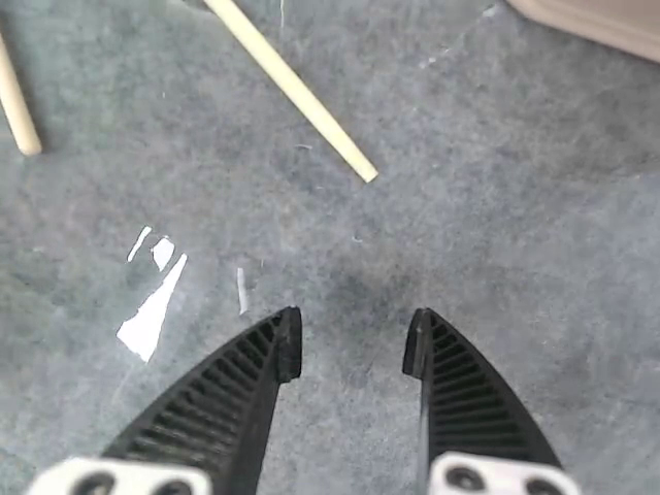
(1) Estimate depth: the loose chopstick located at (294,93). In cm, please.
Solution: 13.3 cm
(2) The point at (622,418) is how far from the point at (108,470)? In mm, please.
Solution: 149 mm
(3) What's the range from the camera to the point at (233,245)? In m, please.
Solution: 0.144 m
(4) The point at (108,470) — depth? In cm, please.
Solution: 6.9 cm
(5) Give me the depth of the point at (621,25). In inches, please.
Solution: 4.7 in
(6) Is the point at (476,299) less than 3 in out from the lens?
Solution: nope
